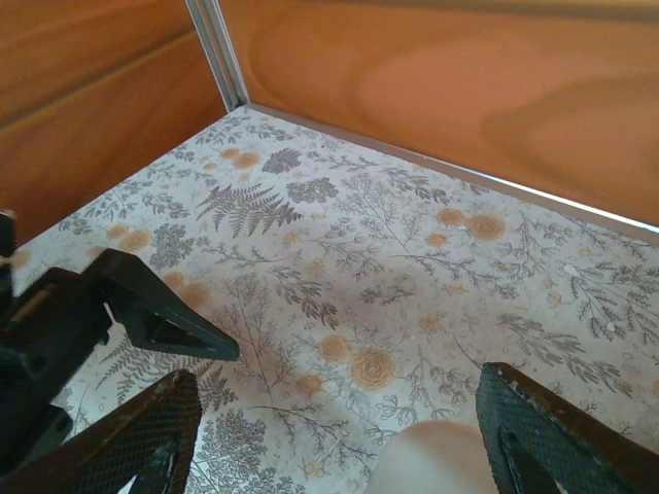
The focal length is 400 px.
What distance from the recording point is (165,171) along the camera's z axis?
625mm

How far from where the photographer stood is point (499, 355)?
13.19 inches

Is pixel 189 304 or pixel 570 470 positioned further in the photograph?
pixel 189 304

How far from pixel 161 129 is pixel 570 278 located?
0.674 metres

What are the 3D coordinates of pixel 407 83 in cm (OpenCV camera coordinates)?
(9.9, -21.7, 52.0)

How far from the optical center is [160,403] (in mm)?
75

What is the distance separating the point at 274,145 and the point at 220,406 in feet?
1.333

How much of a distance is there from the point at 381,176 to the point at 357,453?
0.339m

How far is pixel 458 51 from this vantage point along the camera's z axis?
1.469 ft

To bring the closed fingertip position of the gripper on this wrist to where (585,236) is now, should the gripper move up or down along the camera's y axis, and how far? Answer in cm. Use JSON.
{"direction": "up", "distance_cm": 4.7}

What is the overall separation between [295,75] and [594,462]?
2.240 ft

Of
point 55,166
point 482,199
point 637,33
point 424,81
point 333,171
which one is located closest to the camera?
point 637,33

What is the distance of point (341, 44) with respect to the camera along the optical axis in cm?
55.1

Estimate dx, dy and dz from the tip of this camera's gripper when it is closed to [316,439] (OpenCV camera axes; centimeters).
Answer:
(-1.3, 11.7, 21.8)

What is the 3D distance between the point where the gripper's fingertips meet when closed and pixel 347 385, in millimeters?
259

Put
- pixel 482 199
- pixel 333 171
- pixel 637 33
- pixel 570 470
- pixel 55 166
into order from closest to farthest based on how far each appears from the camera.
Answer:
pixel 570 470 < pixel 637 33 < pixel 482 199 < pixel 333 171 < pixel 55 166

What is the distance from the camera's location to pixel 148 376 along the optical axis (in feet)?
1.245

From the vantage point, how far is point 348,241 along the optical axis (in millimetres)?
455

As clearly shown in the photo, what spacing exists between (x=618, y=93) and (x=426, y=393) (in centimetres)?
32.9

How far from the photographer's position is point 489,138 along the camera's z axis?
48.8 cm

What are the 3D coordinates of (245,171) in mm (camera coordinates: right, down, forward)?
(-125, -116, 587)

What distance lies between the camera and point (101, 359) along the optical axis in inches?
15.83

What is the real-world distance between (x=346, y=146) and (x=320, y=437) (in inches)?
16.00

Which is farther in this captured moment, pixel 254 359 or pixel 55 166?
pixel 55 166

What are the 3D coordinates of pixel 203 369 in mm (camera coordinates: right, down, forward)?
(-119, 111, 374)

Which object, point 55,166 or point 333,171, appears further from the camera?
point 55,166

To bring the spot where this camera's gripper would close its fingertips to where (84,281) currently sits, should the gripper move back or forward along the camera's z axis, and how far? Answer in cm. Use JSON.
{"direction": "forward", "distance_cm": 10.2}
